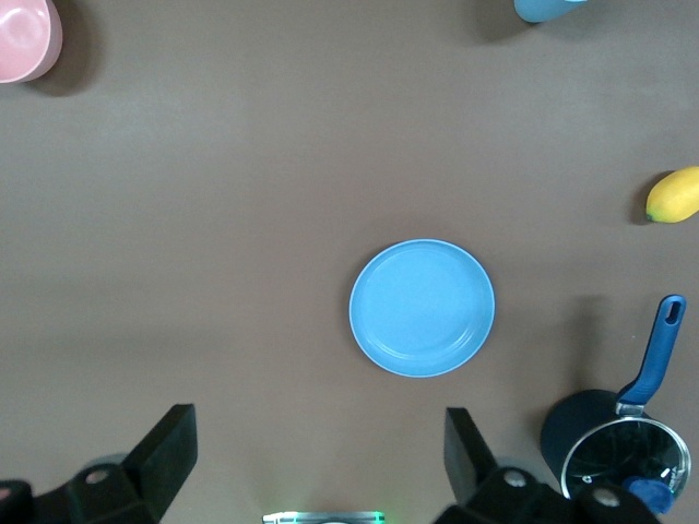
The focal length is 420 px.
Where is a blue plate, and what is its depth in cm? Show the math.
Position in the image: (423, 297)
Edge pixels: (350, 308), (494, 308)
Span in pixels = 494 - 350 = 144 px
Physical span ≈ 19.9 cm
Distance = focal length · physical span / span in pixels = 420 · 19.9 / 144 = 58.0 cm
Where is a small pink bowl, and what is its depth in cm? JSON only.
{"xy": [30, 22], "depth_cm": 51.7}
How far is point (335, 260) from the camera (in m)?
0.586
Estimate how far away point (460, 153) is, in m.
0.554
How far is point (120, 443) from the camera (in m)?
0.649
